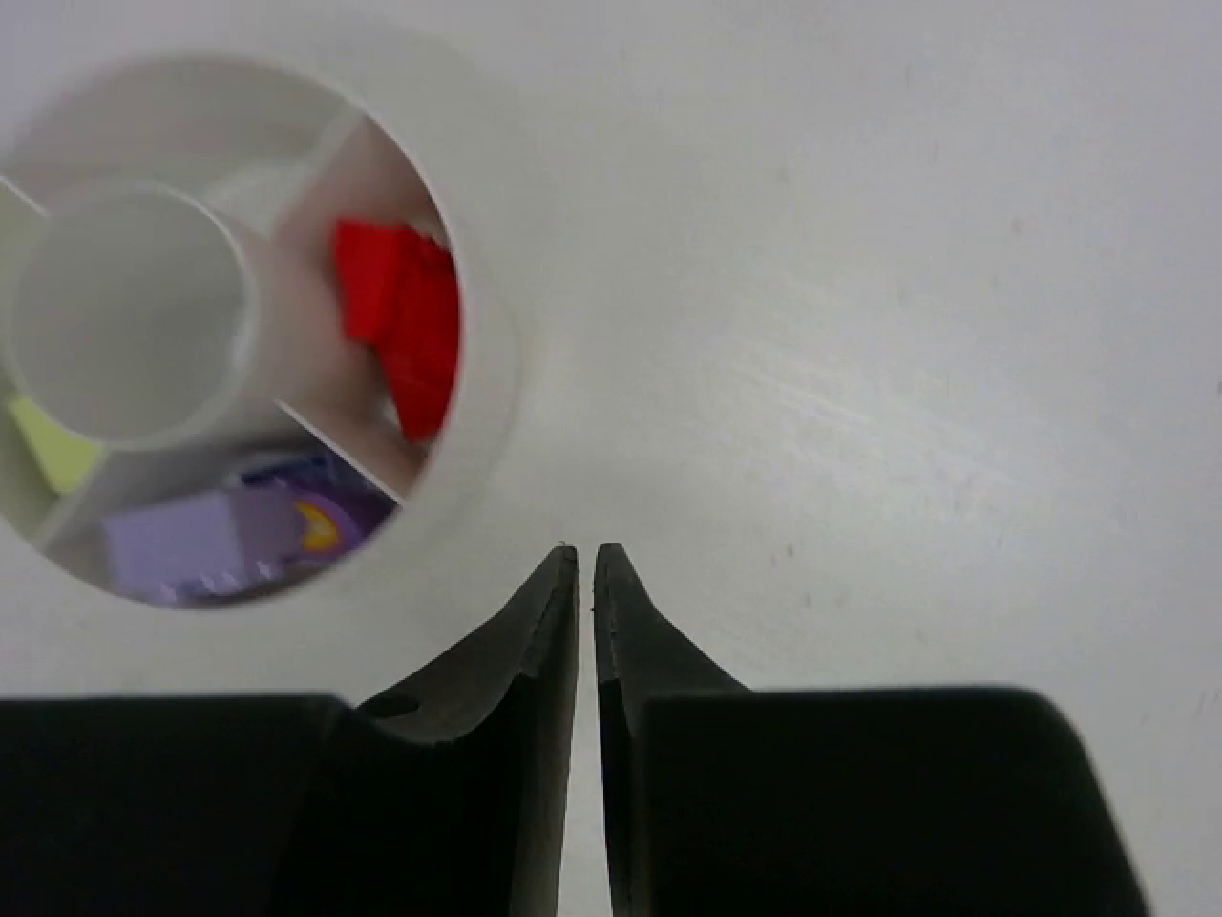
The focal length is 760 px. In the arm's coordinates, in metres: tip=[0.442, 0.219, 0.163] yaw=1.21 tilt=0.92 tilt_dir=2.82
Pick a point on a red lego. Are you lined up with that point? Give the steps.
Red lego: pixel (396, 276)
Spot straight below the gripper: (624, 530)
Error right in the picture ≈ -0.058 m
Error up in the picture ≈ 0.075 m
Picture right, in the arm's axes = (cos(yaw), sin(yaw)) = (cos(1.21), sin(1.21)) = (0.353, 0.936)
Picture up, in the arm's axes = (-sin(yaw), cos(yaw)) = (-0.936, 0.353)
Move = error right · picture right + error up · picture up = -0.058 · (0.353, 0.936) + 0.075 · (-0.936, 0.353) = (-0.091, -0.028) m
Goal = tip + move = (0.442, 0.219) + (-0.091, -0.028) = (0.351, 0.191) m
Distance to move = √((-0.091)² + (-0.028)²) = 0.095 m
Lined up (within 0.02 m)? 0.095 ≥ 0.02, so no
